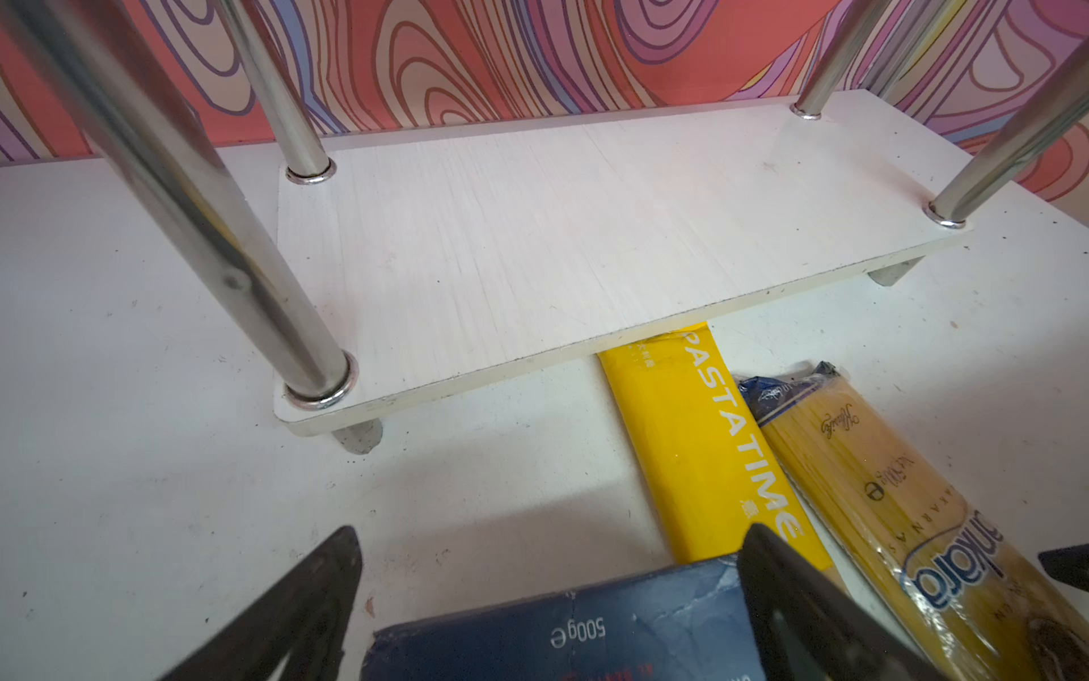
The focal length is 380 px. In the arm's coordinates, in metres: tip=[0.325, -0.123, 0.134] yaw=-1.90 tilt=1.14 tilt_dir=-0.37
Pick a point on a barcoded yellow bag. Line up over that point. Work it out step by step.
Barcoded yellow bag: at (716, 480)
Going straight down, the gripper lands at: (518, 604)
Error right in the image ≈ 0.103 m
Error up in the image ≈ 0.050 m
Image right, in the arm's axes = (cos(yaw), sin(yaw)) = (cos(-1.90), sin(-1.90)) = (-0.323, -0.946)
Image up, in the arm's axes = (-sin(yaw), cos(yaw)) = (0.946, -0.323)
Move = error right · image right + error up · image up = 0.103 · (-0.323, -0.946) + 0.050 · (0.946, -0.323) = (0.014, -0.114) m
Target = tip + move = (0.325, -0.123) + (0.014, -0.114) = (0.339, -0.237) m
Distance to move = √(0.014² + (-0.114)²) = 0.115 m
Lined up before moving (within 0.02 m)? 0.115 ≥ 0.02, so no
